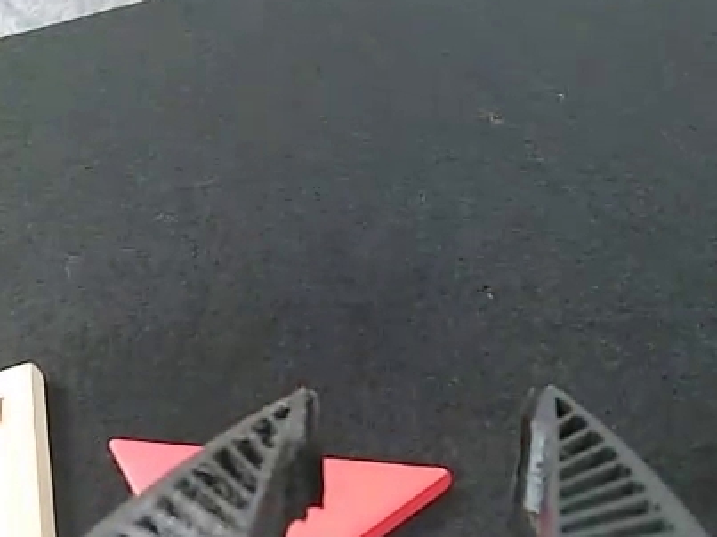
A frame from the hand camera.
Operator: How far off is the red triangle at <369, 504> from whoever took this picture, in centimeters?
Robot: 18.9
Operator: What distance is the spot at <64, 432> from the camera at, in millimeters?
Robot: 232
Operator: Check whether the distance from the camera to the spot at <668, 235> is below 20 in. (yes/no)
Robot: yes
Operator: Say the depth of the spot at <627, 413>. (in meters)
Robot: 0.199
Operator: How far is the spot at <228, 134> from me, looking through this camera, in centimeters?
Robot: 29.2
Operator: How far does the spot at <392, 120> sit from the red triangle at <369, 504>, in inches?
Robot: 5.5
